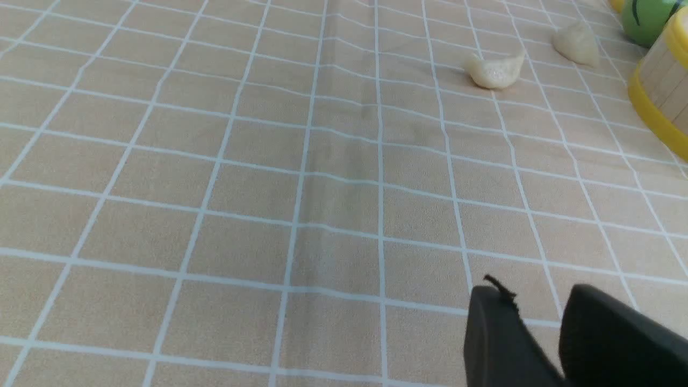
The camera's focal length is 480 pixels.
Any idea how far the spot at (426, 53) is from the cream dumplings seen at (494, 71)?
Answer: 2.3 in
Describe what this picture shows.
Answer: A beige surface with a grid of pale lines has two small cream dumpling-like pieces near the top, a yellow-rimmed object and something green at the upper right, and a black gripper at the lower right.
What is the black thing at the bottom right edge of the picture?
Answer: It looks like the fingers of the robot's gripper.
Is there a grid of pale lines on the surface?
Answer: Yes, there is.
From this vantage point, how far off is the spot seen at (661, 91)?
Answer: 15.6 in
